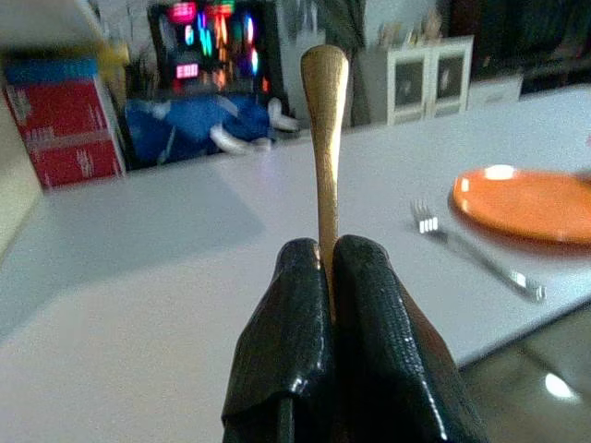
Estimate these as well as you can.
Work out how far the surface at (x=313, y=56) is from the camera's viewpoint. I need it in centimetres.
13.0

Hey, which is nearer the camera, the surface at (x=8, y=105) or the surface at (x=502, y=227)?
surface at (x=502, y=227)

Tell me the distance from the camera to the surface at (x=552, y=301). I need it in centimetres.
33.1

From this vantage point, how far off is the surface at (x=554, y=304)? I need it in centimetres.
32.7

